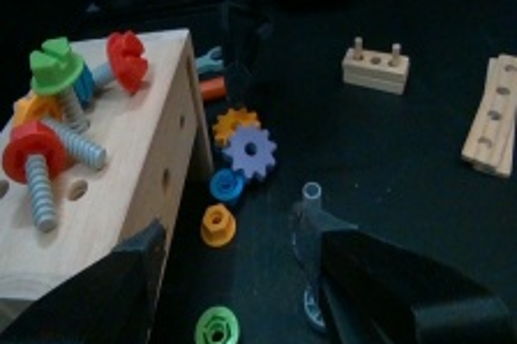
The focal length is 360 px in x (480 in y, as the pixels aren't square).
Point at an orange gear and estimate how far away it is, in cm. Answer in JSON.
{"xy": [227, 121], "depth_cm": 41.6}
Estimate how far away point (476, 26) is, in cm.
47.4
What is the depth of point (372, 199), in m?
0.341
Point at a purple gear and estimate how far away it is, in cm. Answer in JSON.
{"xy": [248, 153], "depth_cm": 39.7}
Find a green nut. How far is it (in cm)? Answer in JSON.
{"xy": [215, 338], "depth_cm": 27.9}
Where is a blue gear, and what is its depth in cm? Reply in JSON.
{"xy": [227, 181], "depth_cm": 37.4}
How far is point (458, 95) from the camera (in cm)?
40.4
